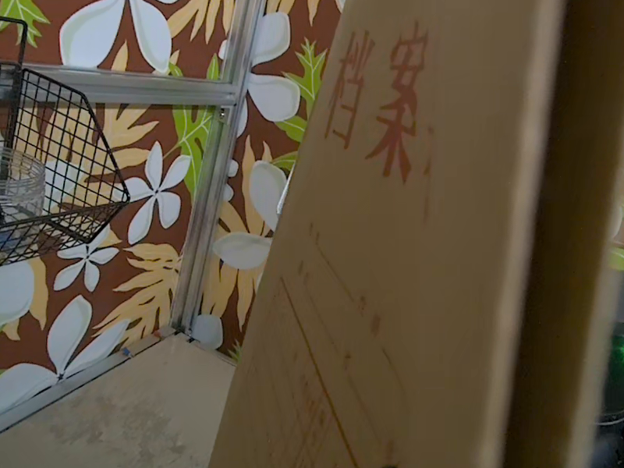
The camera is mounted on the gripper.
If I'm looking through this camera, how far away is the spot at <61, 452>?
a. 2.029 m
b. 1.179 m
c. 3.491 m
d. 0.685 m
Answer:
d
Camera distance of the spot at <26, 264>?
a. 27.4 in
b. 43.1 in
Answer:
a
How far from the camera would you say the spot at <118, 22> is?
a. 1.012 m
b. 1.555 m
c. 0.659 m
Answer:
c
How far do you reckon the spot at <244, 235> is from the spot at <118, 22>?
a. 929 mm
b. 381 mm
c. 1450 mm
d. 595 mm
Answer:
b
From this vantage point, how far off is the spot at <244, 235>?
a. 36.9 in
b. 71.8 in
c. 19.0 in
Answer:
a
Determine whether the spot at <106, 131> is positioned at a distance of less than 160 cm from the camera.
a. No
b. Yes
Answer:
b
